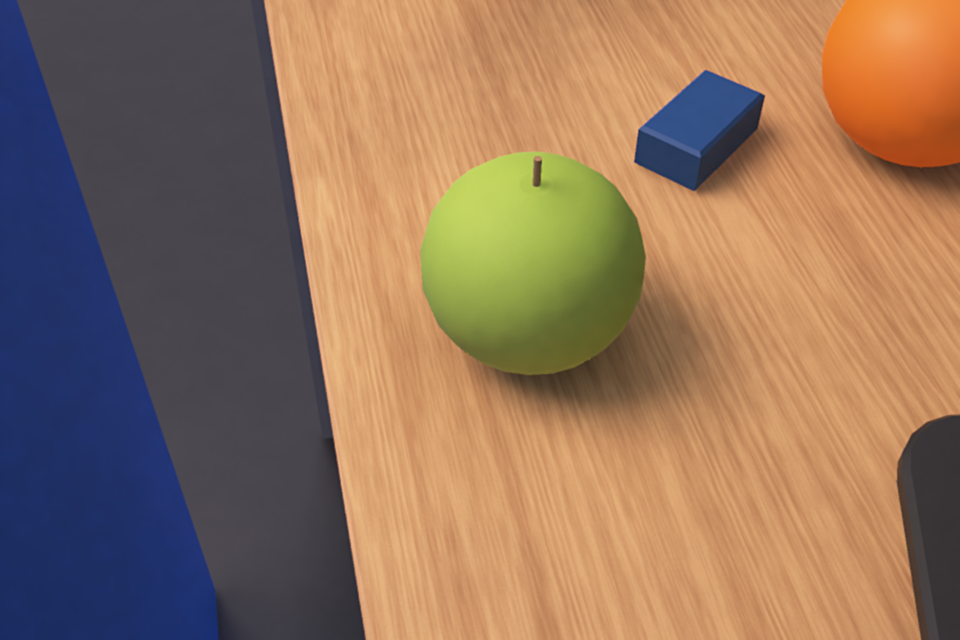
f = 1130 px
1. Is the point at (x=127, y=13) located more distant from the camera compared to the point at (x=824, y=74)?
Yes.
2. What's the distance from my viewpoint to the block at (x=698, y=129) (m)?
Around 0.443 m.
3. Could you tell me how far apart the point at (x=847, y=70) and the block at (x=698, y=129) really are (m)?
Around 0.059 m.
